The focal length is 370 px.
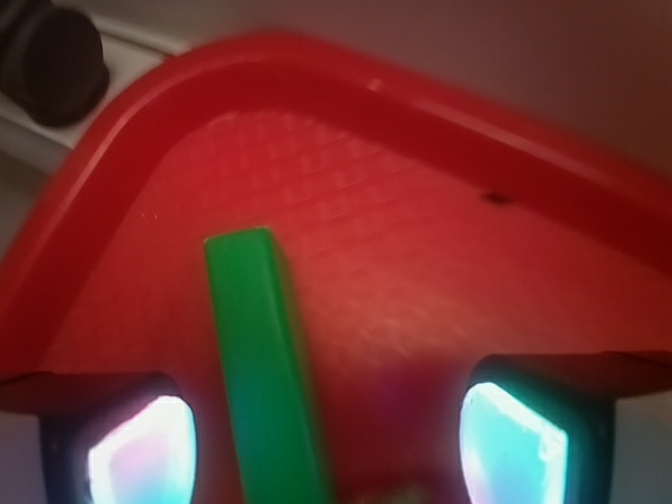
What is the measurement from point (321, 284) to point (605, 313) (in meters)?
0.10

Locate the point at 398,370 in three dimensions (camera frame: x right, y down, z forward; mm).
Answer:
(20, 38, 118)

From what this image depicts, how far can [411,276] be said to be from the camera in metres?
0.13

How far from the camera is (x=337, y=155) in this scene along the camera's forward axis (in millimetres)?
137

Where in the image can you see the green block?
(263, 363)

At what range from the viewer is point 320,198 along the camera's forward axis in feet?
0.43

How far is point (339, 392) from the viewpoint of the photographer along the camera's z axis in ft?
0.38

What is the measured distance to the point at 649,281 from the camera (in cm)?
12.5

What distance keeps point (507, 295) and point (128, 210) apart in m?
0.14

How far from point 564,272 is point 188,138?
0.14 meters

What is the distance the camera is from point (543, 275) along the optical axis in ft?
0.41

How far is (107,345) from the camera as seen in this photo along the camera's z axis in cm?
11.7

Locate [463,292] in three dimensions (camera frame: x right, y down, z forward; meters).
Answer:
(0.043, 0.014, 0.124)

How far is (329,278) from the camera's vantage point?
125 millimetres

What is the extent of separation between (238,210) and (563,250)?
11.6 centimetres
